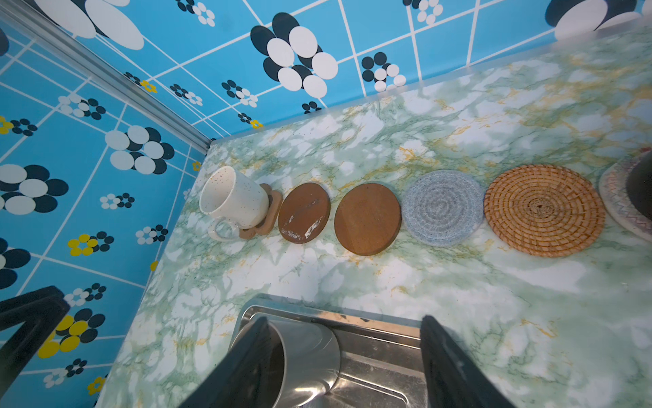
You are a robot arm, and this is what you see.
far object the point at <556, 75> vs the point at <265, 48>: the point at <265, 48>
sensor-to-point at <160, 55> distance: 20.3 inches
measured depth of the point at <284, 338>: 8.7 inches
the point at <510, 217> z distance from camera: 10.6 inches
the point at <347, 257> depth: 13.8 inches
